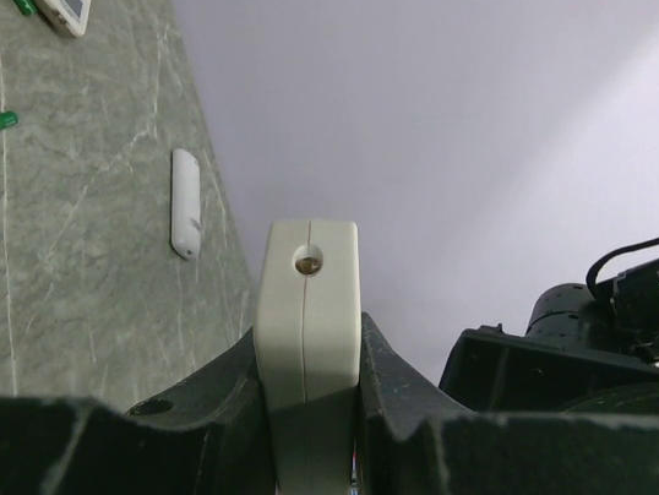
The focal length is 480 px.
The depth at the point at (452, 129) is 747mm.
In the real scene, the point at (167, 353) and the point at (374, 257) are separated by 398mm, point to point.
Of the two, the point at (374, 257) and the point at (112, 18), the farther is the point at (374, 257).
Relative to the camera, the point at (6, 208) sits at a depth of 335mm.
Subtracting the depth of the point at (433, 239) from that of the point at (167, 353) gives -289mm.
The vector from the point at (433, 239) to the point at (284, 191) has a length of 254mm.
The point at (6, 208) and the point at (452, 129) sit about 606mm from each other.
